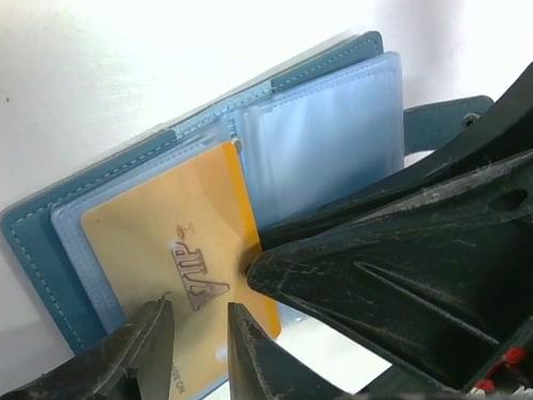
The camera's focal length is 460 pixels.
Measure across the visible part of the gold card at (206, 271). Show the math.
Real span ~ 5.3 cm
Endpoints: (125, 312), (258, 245)
Span in pixels = sqrt((258 - 125)**2 + (312 - 245)**2) = 149 px
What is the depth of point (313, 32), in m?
0.17
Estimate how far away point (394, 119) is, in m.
0.19
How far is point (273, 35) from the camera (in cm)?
16.0
